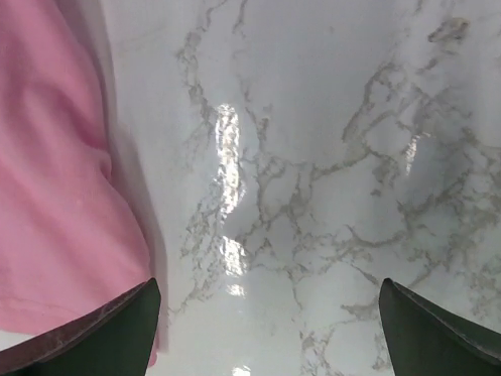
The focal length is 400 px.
Measured against the claw, the pink cloth at (49, 245) lies left.
Measured along the approach axis, the fingertips are short of the pink cloth at (49, 245) by 0.048m.
